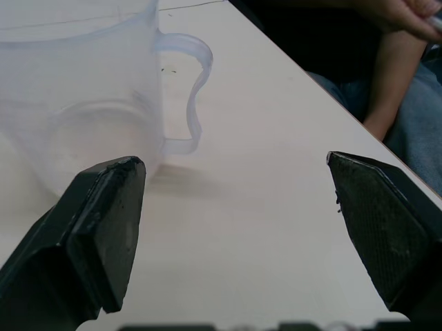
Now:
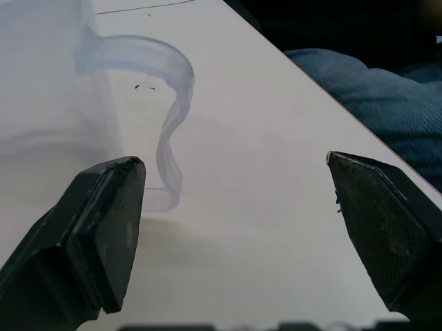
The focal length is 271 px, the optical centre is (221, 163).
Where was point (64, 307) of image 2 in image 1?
on the gripper
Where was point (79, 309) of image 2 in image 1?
on the gripper
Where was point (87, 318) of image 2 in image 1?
on the gripper
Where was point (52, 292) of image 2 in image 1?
on the gripper
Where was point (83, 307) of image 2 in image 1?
on the gripper
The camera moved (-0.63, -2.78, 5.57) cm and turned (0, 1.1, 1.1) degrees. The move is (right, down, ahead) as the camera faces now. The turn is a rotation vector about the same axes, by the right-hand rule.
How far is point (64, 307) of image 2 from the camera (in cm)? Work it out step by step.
Same point in image 1: it moves with the camera, so can't triangulate
Depth by eye ≈ 5.9 cm
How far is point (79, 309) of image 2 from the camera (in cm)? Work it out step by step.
Same point in image 1: it moves with the camera, so can't triangulate
Depth by eye ≈ 6.3 cm
